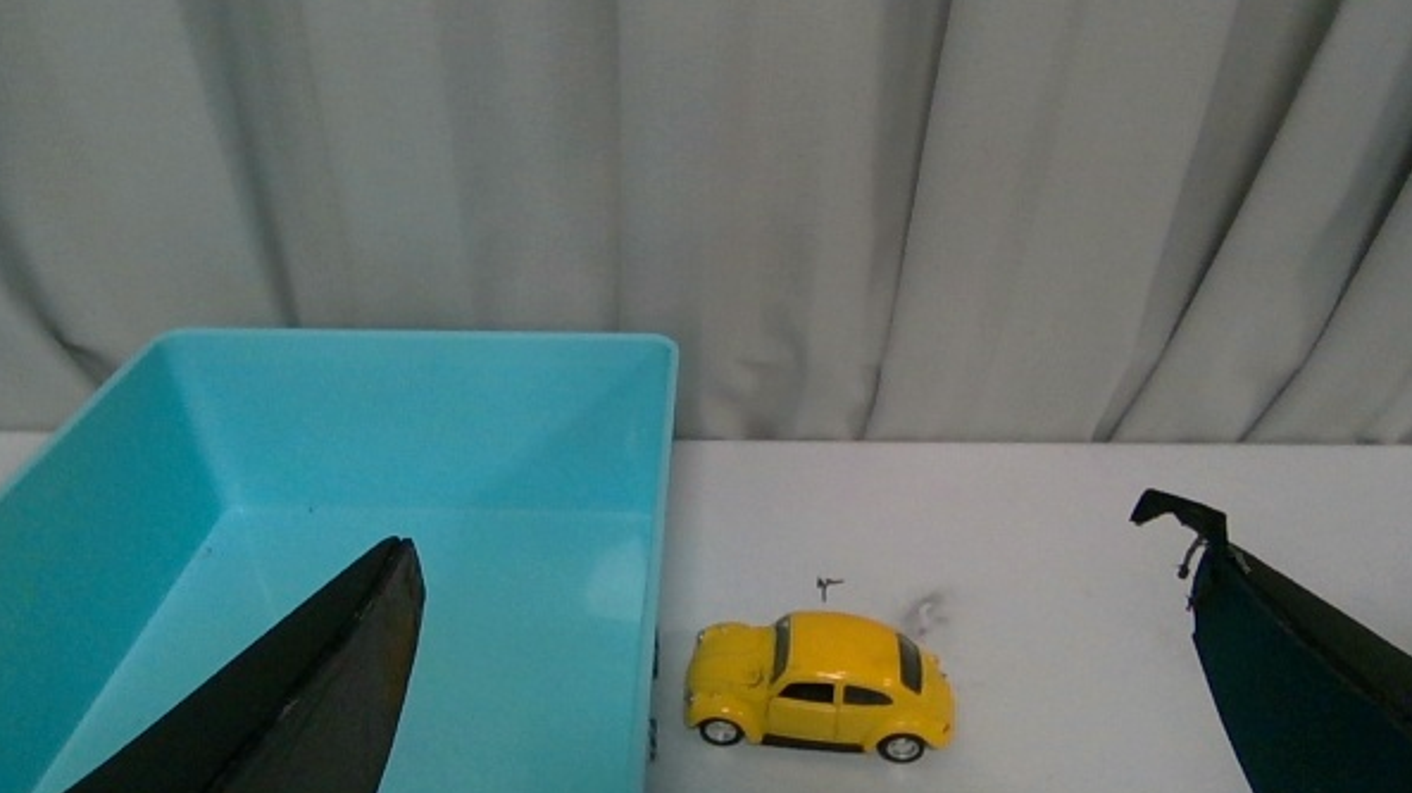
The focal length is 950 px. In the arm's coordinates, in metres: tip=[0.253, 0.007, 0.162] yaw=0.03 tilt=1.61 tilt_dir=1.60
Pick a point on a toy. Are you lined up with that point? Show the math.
Toy: pixel (836, 682)
Going straight down, the gripper lands: below the picture
Gap right in the picture ~ 0.048 m
Gap up in the picture ~ 0.176 m
Picture right, in the arm's axes = (cos(yaw), sin(yaw)) = (cos(0.03), sin(0.03)) = (1.000, 0.030)
Picture up, in the arm's axes = (-sin(yaw), cos(yaw)) = (-0.030, 1.000)
Move = gap right * picture right + gap up * picture up = 0.048 * (1.000, 0.030) + 0.176 * (-0.030, 1.000) = (0.043, 0.177) m
Goal = tip + move = (0.253, 0.007) + (0.043, 0.177) = (0.296, 0.184) m
Length of the move = sqrt(0.043**2 + 0.177**2) = 0.182 m
Lined up (within 0.02 m)? 0.182 >= 0.02, so no
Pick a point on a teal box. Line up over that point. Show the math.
Teal box: pixel (244, 460)
Going straight down, the gripper lands: below the picture
Gap right in the picture ~ -0.230 m
Gap up in the picture ~ 0.311 m
Picture right, in the arm's axes = (cos(yaw), sin(yaw)) = (cos(0.03), sin(0.03)) = (1.000, 0.030)
Picture up, in the arm's axes = (-sin(yaw), cos(yaw)) = (-0.030, 1.000)
Move = gap right * picture right + gap up * picture up = -0.230 * (1.000, 0.030) + 0.311 * (-0.030, 1.000) = (-0.239, 0.304) m
Goal = tip + move = (0.253, 0.007) + (-0.239, 0.304) = (0.014, 0.311) m
Length of the move = sqrt((-0.239)**2 + 0.304**2) = 0.387 m
Lined up before the move (within 0.02 m)? 0.387 >= 0.02, so no
